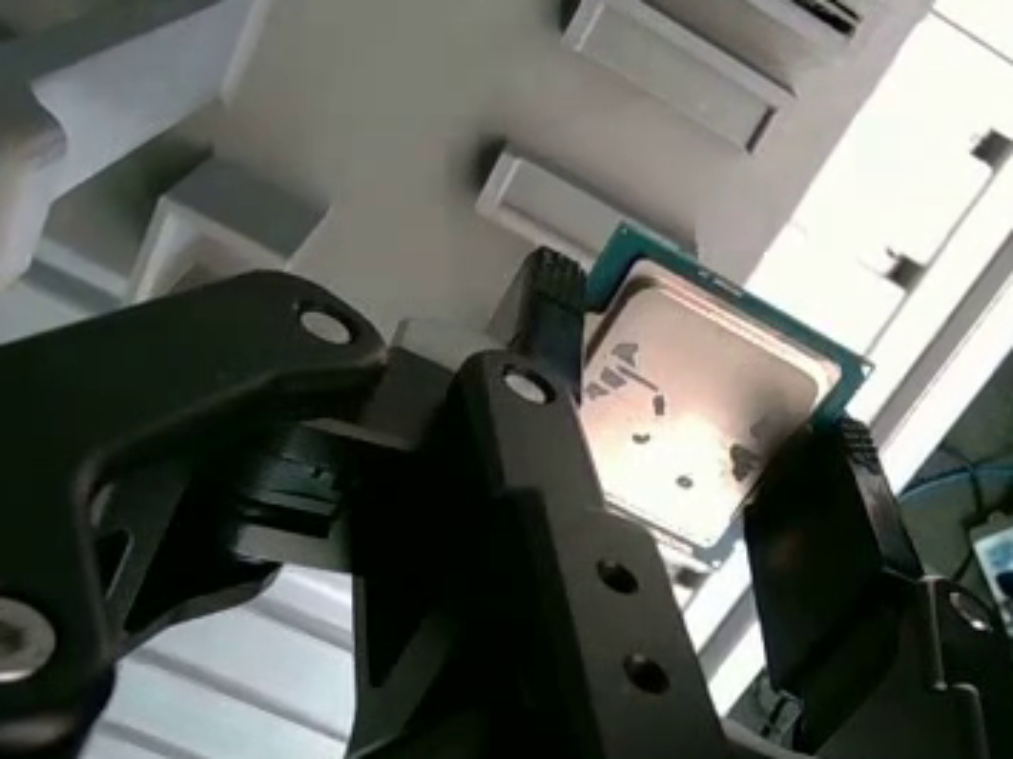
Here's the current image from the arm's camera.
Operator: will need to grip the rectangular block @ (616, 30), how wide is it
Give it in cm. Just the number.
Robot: 1.7
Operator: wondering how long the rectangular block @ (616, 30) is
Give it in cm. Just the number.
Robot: 5.5
